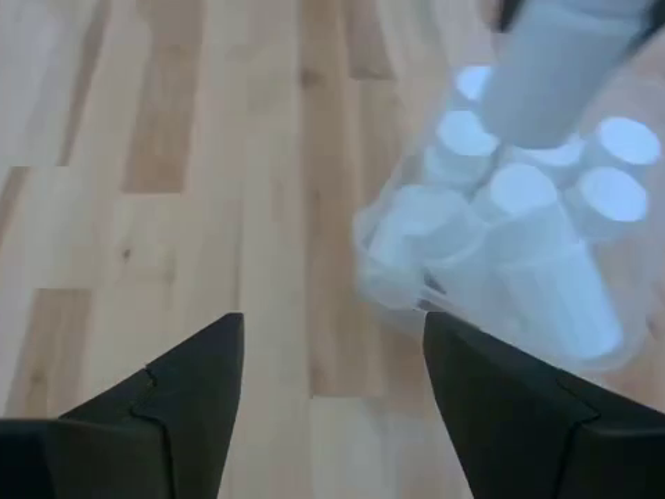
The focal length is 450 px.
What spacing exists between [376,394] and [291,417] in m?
0.051

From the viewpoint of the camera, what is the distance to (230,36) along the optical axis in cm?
40.3

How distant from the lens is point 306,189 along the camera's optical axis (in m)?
0.331

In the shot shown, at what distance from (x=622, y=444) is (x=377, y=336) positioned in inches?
9.18

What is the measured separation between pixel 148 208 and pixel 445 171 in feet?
0.665

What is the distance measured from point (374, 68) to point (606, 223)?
231 mm

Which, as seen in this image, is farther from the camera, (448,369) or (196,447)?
(448,369)

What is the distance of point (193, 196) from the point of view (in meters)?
0.320

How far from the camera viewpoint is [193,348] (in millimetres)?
81

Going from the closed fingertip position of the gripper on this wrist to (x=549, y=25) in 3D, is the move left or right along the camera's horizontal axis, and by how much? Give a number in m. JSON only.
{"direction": "right", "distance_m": 0.072}

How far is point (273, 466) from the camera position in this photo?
24.3 cm

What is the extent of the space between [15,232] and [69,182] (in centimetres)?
5.1

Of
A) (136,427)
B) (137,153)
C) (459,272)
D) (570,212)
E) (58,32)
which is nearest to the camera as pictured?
(136,427)

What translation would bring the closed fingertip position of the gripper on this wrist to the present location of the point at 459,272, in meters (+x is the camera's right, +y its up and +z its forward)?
(0.063, 0.007, 0.127)

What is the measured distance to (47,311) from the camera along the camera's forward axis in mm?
271

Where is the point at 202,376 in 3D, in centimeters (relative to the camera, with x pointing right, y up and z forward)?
(-2.1, -2.1, 7.2)

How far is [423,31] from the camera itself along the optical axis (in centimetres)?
42.5

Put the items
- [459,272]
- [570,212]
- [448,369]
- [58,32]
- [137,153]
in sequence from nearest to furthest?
1. [448,369]
2. [459,272]
3. [570,212]
4. [137,153]
5. [58,32]

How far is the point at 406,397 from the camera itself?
0.879 ft

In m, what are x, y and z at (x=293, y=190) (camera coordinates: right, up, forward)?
(-0.030, 0.043, 0.329)

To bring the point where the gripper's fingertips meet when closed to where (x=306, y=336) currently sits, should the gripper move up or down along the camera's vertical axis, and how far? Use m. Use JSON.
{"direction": "down", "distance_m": 0.035}

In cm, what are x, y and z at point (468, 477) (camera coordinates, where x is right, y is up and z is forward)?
(2.6, -4.4, 8.8)

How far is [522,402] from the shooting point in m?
0.070

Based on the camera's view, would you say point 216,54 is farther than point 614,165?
Yes

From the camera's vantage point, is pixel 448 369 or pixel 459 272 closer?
pixel 448 369

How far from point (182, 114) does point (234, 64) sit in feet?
0.231

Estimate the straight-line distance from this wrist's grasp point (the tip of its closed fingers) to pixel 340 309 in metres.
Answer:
0.181
